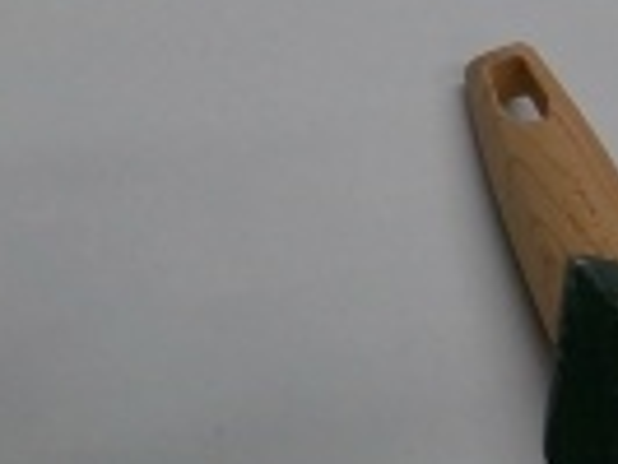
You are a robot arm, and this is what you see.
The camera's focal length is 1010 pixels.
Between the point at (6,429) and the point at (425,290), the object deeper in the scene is the point at (425,290).
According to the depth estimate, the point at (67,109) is 20.9 centimeters from the camera.
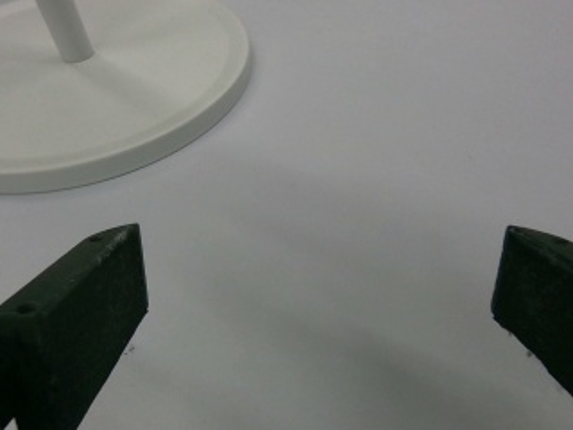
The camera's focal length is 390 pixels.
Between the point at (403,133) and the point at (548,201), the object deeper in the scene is the point at (403,133).
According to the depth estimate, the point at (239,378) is 11.8 centimeters from the camera.
